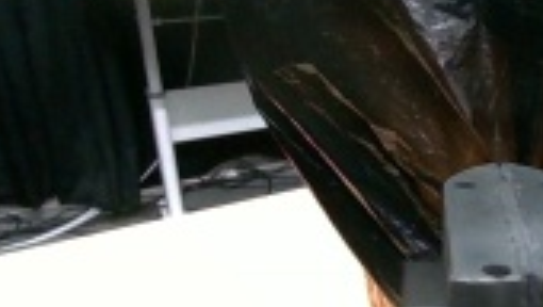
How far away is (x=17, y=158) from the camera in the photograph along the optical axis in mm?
2115

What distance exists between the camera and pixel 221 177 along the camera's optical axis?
89.09 inches

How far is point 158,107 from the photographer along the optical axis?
6.186 ft

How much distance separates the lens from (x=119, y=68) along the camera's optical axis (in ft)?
6.582

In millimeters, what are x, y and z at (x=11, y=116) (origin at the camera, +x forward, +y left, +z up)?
(2072, 675, 94)

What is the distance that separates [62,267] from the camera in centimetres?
57.5

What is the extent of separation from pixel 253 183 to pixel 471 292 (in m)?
2.154

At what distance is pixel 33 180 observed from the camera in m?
2.145

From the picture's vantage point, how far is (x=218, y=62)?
6.916 feet

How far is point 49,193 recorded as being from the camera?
217.0 cm

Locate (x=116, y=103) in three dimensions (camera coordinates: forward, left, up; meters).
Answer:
(2.029, 0.400, 0.130)

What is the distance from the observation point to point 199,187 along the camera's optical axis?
222.2 cm

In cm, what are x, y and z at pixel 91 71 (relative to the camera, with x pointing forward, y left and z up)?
(200.0, 45.6, 21.2)
